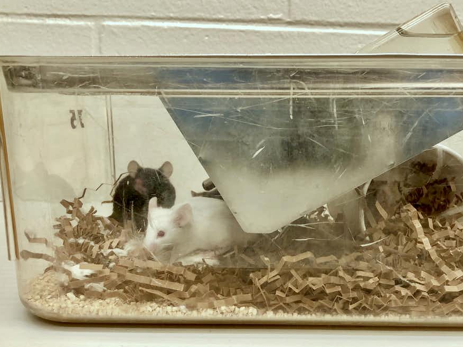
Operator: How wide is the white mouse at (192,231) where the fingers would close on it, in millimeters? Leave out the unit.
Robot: 36
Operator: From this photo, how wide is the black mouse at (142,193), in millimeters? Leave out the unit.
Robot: 27
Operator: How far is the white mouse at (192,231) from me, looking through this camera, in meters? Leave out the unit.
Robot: 0.357
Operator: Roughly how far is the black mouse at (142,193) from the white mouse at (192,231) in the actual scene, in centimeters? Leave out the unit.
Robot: 3.4
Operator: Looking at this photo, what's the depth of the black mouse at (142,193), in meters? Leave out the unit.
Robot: 0.349
